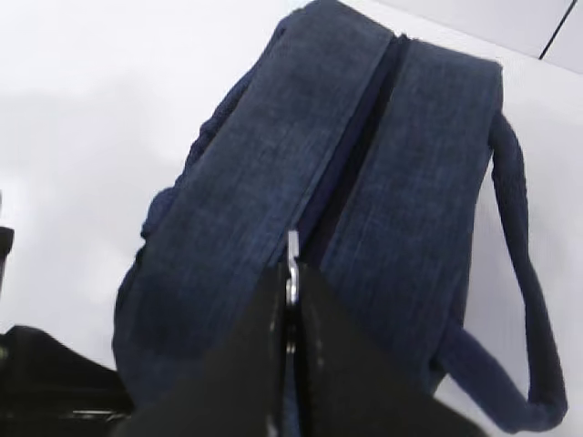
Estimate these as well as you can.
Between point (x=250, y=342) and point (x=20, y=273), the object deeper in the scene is point (x=20, y=273).
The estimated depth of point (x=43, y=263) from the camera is 14.5 inches.
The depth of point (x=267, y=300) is 3.8 inches.
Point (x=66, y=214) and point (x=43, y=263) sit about 1.8 inches from each other.
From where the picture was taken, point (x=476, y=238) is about 14.8 inches away.
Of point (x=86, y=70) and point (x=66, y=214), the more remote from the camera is point (x=86, y=70).
